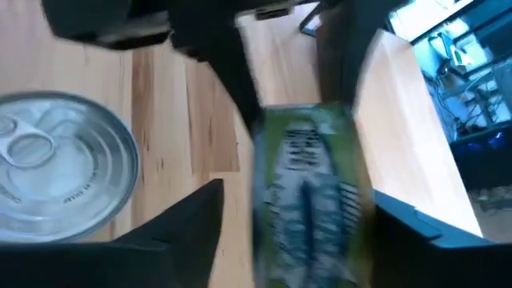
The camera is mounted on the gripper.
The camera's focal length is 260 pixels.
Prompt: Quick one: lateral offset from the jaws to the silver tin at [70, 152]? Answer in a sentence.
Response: To be in line with the silver tin, the fingertips should slide 11.8 cm to the left.

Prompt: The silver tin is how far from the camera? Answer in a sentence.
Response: The silver tin appears at a camera distance of 14.5 cm.

